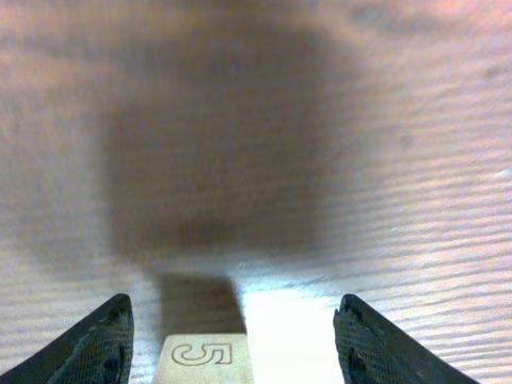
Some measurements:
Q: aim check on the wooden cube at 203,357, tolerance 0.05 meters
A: Yes
